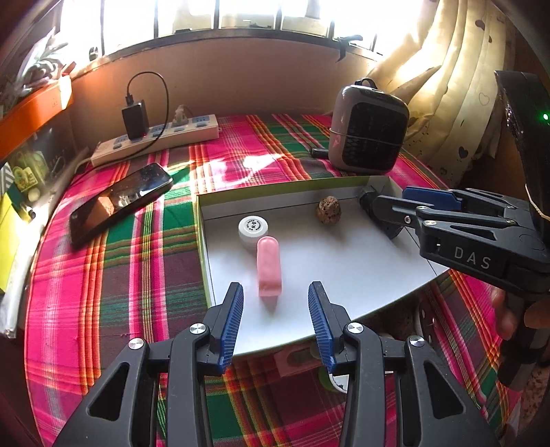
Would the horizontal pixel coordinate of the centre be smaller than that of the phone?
No
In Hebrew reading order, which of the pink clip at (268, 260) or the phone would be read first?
The pink clip
